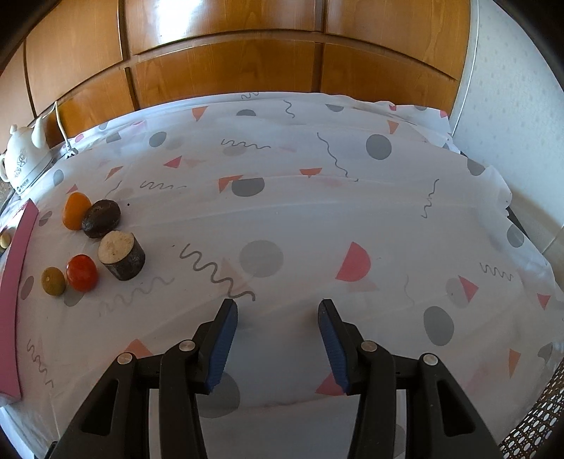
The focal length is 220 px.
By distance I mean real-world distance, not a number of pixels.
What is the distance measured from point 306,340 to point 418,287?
0.095 m

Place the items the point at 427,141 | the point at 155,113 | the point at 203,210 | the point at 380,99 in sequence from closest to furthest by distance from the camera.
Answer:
1. the point at 203,210
2. the point at 427,141
3. the point at 155,113
4. the point at 380,99

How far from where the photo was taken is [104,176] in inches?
8.86

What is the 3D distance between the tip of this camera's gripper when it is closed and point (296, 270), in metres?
0.028

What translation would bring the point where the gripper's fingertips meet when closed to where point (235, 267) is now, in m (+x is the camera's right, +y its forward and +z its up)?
(-0.029, 0.016, 0.022)

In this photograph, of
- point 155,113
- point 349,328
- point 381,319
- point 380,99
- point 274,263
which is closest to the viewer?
point 349,328

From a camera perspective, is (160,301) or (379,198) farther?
(379,198)

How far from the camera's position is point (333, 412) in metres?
0.087

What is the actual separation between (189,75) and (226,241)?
0.387 metres

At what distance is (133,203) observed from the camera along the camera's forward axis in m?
0.187

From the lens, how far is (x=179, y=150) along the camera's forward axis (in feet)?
0.825

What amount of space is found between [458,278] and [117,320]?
271mm

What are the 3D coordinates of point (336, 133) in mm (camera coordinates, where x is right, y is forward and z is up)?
(70, 225, 133)

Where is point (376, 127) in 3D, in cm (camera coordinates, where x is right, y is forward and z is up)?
(15.6, 27.5, 18.4)

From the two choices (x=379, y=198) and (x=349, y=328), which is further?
(x=379, y=198)

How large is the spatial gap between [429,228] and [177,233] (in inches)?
8.96

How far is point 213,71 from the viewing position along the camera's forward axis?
307mm

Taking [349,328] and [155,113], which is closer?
[349,328]

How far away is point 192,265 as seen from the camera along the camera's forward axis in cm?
14.6

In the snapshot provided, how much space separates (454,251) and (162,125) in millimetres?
412

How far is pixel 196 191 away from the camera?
0.195 metres

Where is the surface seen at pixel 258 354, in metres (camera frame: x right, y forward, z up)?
(-0.010, 0.109, -0.059)

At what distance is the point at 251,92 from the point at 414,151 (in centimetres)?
32.3

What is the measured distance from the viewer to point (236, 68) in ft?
1.011

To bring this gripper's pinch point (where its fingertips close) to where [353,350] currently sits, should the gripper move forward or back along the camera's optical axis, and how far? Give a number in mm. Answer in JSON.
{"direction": "back", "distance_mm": 55}

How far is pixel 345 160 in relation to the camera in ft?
0.759

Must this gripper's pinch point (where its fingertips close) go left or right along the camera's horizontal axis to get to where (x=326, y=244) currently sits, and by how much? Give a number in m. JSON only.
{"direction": "right", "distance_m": 0.035}
